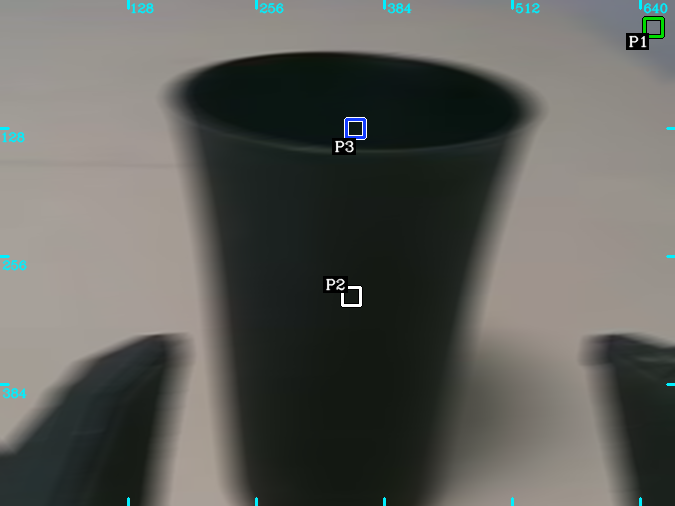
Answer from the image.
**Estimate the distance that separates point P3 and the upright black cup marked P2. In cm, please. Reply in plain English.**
Going straight from point P3 to the upright black cup marked P2 covers 7 centimetres.

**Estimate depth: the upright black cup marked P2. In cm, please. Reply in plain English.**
From the lens, the upright black cup marked P2 is about 18 centimetres away.

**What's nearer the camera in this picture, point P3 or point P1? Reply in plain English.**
For point P3 versus point P1, closer to the camera is point P3.

